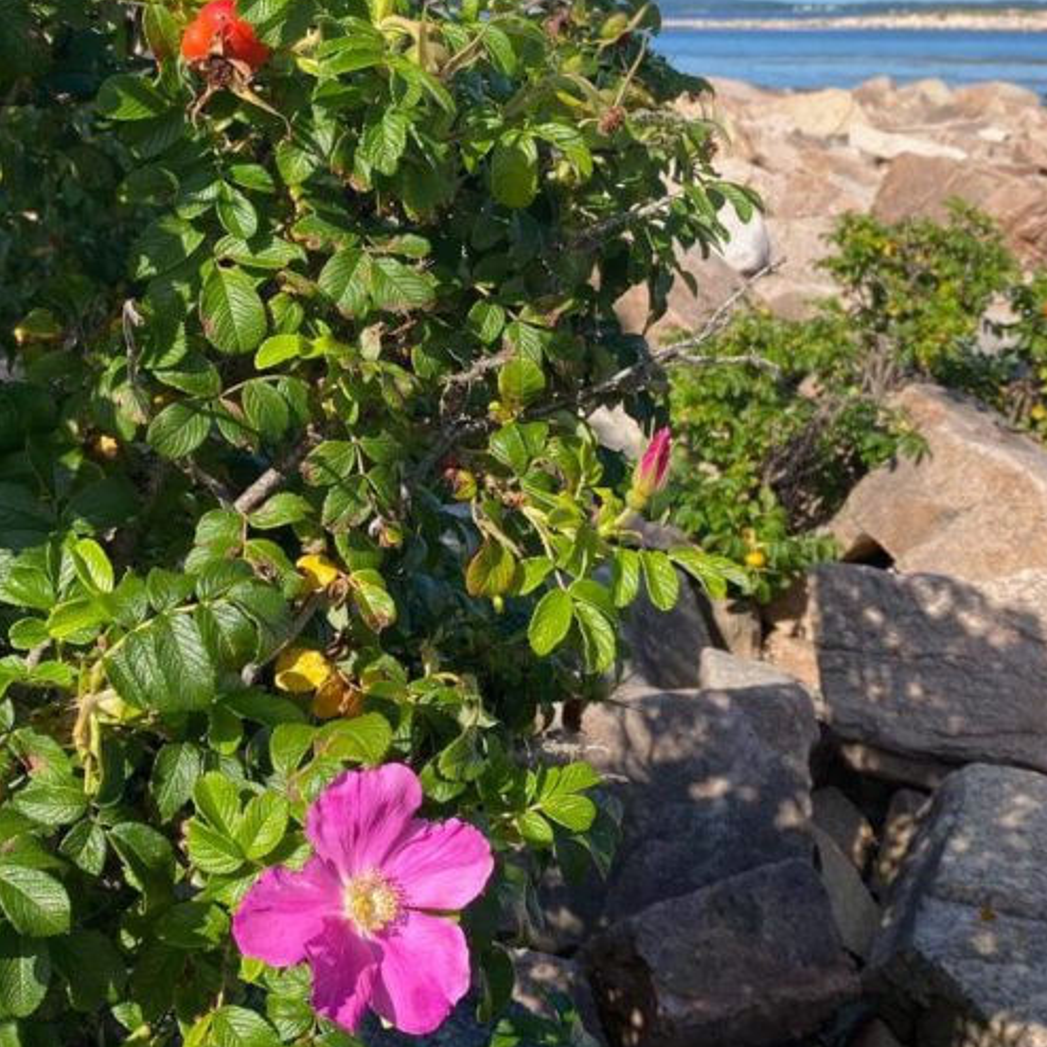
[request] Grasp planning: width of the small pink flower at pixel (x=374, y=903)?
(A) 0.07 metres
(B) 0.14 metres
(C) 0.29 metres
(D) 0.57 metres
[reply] (A)
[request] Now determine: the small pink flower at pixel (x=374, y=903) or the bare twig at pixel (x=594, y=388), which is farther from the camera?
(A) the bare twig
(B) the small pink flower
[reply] (A)
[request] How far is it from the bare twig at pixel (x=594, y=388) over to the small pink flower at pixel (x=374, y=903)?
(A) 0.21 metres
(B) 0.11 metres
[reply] (A)
